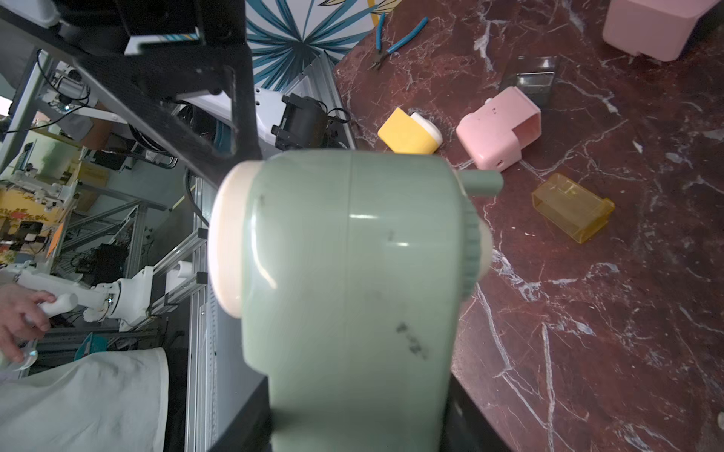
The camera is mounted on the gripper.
Q: What depth does the camera see the spot at (499, 245) at? Use m. Leave out the unit.
A: 0.317
Q: Estimate how far the spot at (296, 140) lies from the spot at (593, 112) in the physical scene. Use m. Leave out the unit.
A: 0.372
Q: The spot at (426, 130) to the spot at (63, 408), how far? Use m. Leave out the unit.
A: 0.942
Q: Distance of the spot at (132, 107) relative to the spot at (655, 88)? Use m. Leave out the unit.
A: 0.446
